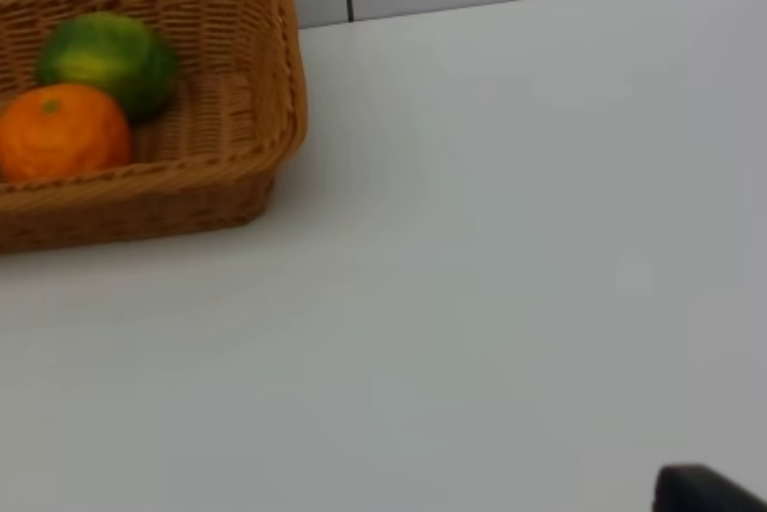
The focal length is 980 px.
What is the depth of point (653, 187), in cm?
52.9
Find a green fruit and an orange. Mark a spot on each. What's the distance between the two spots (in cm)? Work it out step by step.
Green fruit: pixel (107, 51), depth ≈ 56.6 cm
Orange: pixel (62, 130), depth ≈ 52.0 cm
Offset across the image ≈ 5.4 cm
Depth offset = 56.6 − 52.0 = 4.6 cm
Straight-line distance = √(offset across the image² + depth offset²) = √(5.4² + 4.6²) = 7.1 cm
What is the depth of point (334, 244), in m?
0.53
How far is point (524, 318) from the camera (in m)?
0.48
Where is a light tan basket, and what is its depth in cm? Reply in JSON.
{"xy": [208, 125], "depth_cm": 59.9}
